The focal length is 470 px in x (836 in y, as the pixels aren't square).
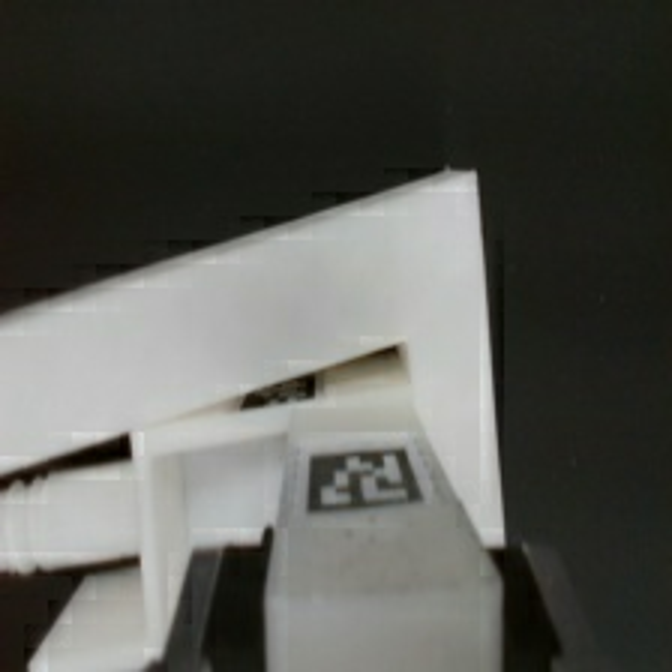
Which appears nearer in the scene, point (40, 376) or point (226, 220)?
point (40, 376)

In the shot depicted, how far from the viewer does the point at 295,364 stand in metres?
0.120

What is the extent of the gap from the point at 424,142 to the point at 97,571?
12.8 cm

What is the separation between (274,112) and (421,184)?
0.156 ft

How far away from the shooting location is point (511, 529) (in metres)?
0.155

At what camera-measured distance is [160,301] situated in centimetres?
11.8

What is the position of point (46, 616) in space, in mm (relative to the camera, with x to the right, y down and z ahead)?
(-96, 52, 154)

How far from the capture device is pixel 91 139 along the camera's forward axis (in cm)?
13.9

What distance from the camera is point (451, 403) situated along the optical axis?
0.400 ft

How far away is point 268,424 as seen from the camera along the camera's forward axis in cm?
12.2

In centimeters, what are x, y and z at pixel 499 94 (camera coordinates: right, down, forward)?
(4.7, -3.9, 14.1)

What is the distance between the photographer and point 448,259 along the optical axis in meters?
0.119

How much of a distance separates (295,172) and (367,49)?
0.029m

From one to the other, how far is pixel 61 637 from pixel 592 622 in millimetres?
165

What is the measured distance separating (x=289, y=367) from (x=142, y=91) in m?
0.066

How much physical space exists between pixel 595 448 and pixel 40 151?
7.00 inches

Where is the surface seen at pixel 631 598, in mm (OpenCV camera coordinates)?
(97, 50, 159)

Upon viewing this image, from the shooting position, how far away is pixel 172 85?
0.455ft

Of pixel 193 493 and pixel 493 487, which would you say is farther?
pixel 193 493

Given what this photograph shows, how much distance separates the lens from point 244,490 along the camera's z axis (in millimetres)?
151
